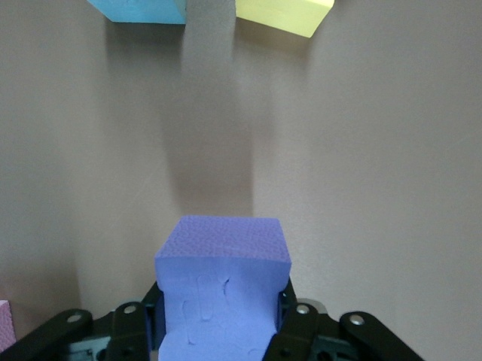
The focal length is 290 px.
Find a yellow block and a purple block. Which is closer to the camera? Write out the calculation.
Yellow block: pixel (298, 16), depth ≈ 20.2 cm
Purple block: pixel (223, 267), depth ≈ 12.8 cm
Comparison: 12.8 < 20.2
Closer: purple block
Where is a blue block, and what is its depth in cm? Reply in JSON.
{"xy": [158, 11], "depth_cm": 20.9}
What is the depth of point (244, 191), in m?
0.257
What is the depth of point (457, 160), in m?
0.251
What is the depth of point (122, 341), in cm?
8.9
